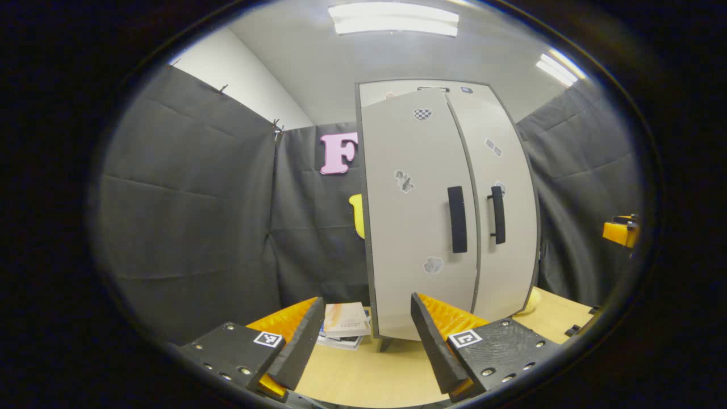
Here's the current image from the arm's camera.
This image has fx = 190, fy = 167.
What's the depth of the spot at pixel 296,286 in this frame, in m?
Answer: 0.959 meters
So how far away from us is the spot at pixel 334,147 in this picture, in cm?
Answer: 122.6 centimeters
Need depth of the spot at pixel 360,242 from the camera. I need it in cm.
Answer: 107.8 centimeters
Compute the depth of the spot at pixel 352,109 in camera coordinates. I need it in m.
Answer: 2.580 meters
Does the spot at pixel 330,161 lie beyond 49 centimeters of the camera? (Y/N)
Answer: Y
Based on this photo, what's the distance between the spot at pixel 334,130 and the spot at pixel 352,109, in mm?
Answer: 1749 millimeters
